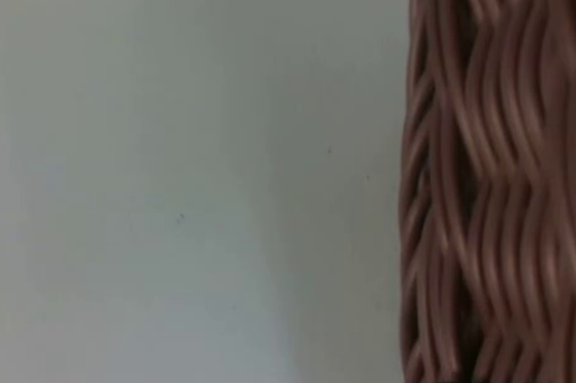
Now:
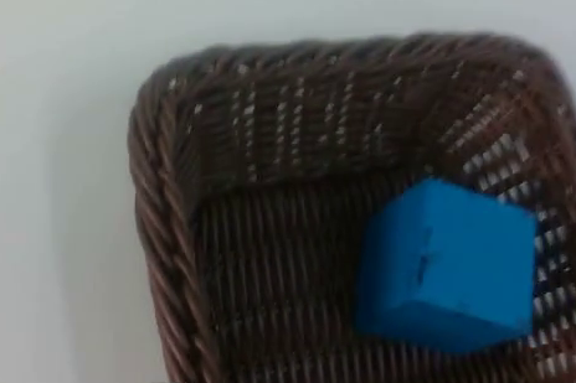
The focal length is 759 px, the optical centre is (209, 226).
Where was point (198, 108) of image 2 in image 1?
out of view
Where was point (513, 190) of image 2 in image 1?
out of view
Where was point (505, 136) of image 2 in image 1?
out of view
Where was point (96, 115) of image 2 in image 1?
out of view
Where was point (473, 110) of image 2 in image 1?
out of view
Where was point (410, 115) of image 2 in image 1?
out of view
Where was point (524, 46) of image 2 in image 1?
out of view
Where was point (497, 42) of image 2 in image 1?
out of view
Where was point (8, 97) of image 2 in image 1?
out of view
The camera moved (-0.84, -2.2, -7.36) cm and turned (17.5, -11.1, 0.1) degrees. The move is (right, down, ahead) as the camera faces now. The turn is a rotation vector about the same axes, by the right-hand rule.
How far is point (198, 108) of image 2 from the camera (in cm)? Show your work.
Same point in image 1: out of view, so can't triangulate
Depth ≈ 28.8 cm
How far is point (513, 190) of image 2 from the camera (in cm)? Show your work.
Same point in image 1: out of view, so can't triangulate
Depth ≈ 33.9 cm
